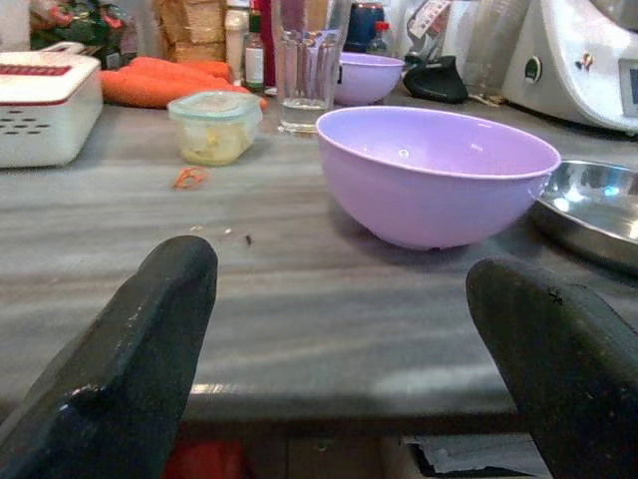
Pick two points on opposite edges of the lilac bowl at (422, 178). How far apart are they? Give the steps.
Physical size ≈ 11.7 cm
Opposite edges: (323, 170), (543, 189)
Size in pixels = √((543 - 323)² + (189 - 170)²) = 221 px
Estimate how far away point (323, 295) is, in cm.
20.1
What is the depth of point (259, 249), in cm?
23.3
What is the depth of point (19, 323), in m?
0.169
